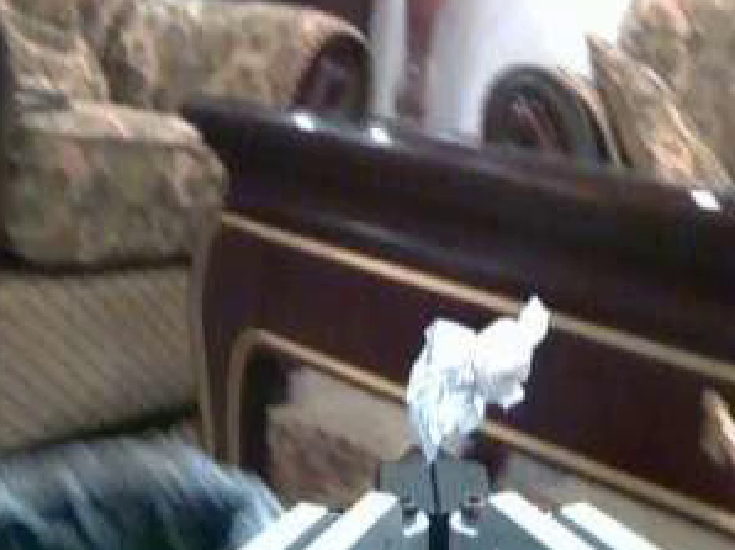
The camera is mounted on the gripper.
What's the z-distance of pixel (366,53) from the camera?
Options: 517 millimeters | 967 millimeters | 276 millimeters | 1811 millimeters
1811 millimeters
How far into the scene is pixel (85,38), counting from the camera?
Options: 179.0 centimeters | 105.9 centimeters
179.0 centimeters
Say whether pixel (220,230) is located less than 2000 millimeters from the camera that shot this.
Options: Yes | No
Yes
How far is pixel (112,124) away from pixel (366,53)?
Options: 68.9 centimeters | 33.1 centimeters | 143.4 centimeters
68.9 centimeters
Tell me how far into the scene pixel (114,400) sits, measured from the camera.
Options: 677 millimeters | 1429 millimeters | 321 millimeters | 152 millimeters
1429 millimeters
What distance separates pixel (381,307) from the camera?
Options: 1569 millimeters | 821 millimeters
821 millimeters
